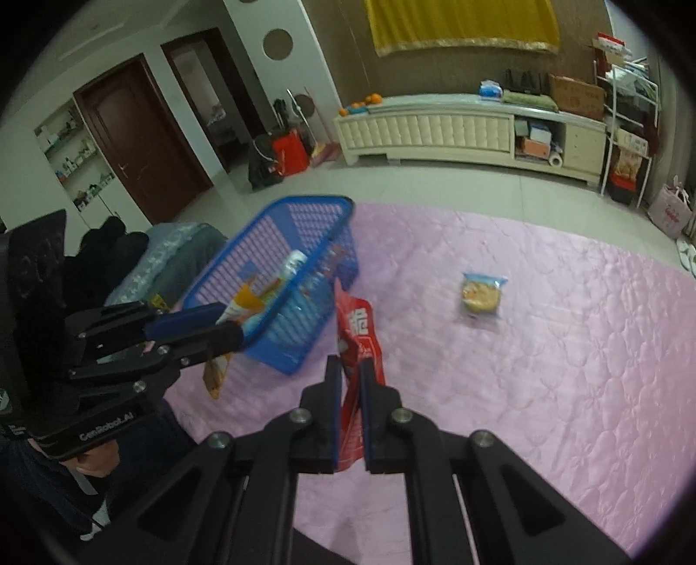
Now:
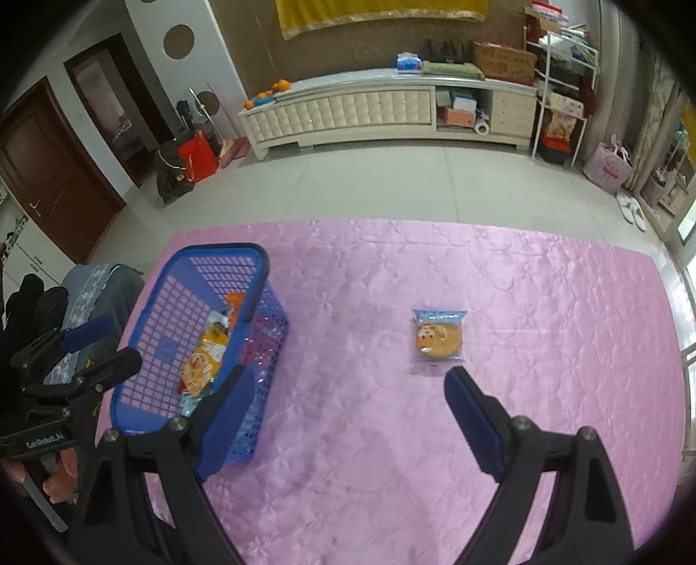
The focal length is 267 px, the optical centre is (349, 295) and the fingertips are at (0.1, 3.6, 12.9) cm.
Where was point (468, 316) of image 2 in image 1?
[509, 286]
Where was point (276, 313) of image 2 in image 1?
[352, 251]
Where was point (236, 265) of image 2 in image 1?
[326, 214]
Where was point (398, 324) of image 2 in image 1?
[449, 283]
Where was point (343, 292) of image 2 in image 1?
[408, 256]
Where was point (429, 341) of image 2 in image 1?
[472, 295]
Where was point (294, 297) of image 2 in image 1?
[366, 255]
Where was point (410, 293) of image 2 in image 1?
[463, 263]
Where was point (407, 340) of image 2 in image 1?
[455, 297]
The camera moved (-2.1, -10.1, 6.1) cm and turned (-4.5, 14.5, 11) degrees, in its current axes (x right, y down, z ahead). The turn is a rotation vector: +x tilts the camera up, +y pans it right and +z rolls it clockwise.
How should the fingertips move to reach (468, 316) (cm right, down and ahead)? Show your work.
In image 1: (509, 286)
Lens distortion: too large to triangulate
Depth ≈ 31.6 cm
Right of the camera ≈ 15.2 cm
Down from the camera ≈ 2.6 cm
From the fingertips = (right, down, depth) - fingertips = (15.2, 2.6, 31.6) - (0.1, 3.6, 12.9) = (15.1, -1.0, 18.7) cm
Between the fingers? no
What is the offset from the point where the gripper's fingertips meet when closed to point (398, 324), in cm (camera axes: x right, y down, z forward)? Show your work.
In image 1: (449, 283)
Lens distortion: small
Without the rotation = (449, 283) rotated by (4.5, -14.5, -11) degrees = (372, 251)
Disparity in y = 251 - 324 = -73 px
Pixels from centre = 251 - 295 = -44 px
Depth = (focal length * move down - pixels from centre * move ahead) / disparity = (267 * (-10.1) - (-44) * 6.1) / (-73) = (-2696.7 - (-268.4)) / (-73) = -2428.3 / (-73) = 33.3 cm
Right of the camera = (x - centre x) * depth / focal length = (398 - 349) * 33.3 / 267 = 6.1 cm
Down from the camera = (y - centre y) * depth / focal length = (324 - 295) * 33.3 / 267 = 3.6 cm
From the fingertips = (right, down, depth) - fingertips = (6.1, 3.6, 33.3) - (0.1, 3.6, 12.9) = (6.0, 0.0, 20.4) cm
Between the fingers? no
